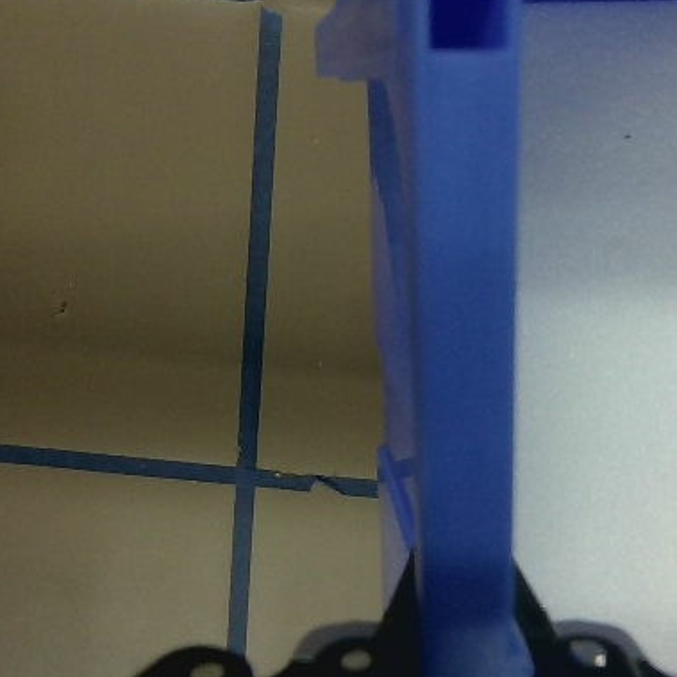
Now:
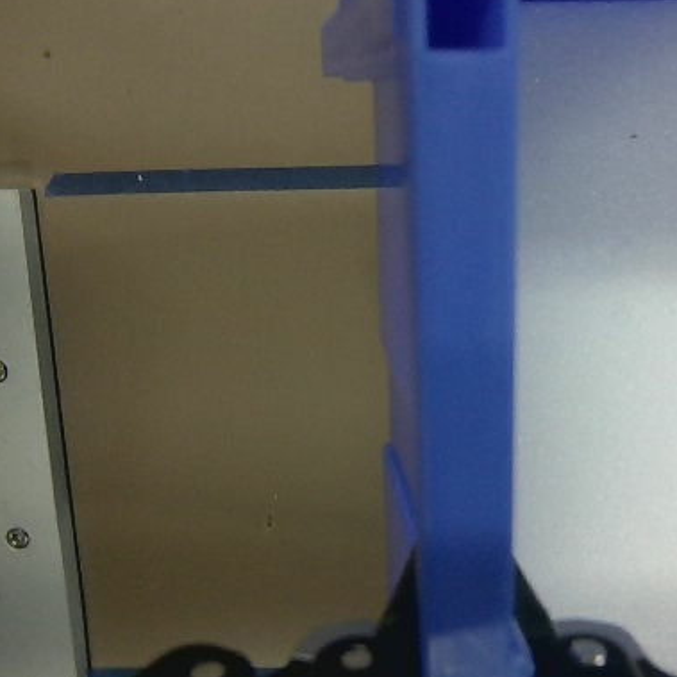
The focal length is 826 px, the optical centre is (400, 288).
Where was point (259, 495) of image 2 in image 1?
[56, 282]
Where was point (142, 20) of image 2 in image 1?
out of view
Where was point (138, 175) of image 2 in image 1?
out of view
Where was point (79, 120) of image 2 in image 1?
out of view
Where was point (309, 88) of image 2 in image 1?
out of view
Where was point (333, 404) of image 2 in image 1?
[132, 201]
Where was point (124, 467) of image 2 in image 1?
out of view
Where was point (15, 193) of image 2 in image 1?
out of view
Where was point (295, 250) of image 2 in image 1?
[109, 48]
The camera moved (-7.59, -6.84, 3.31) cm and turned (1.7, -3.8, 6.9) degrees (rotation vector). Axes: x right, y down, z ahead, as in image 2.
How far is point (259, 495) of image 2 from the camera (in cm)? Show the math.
Match in image 1: (56, 282)
Lens distortion: small
Without the rotation = (56, 282) rotated by (-1.7, 3.8, -6.9) degrees = (121, 343)
Parallax in y = 343 - 495 = -152 px
Pixels from centre = 343 - 288 = 55 px
Depth = (focal length * move down - pixels from centre * move ahead) / parallax = (826 * (-6.84) - 55 * 3.31) / (-152) = (-5649.84 - 182.05) / (-152) = -5831.89 / (-152) = 38.4 cm
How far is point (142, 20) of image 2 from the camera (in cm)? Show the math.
Match in image 1: out of view, so can't triangulate
Depth ≈ 34.9 cm
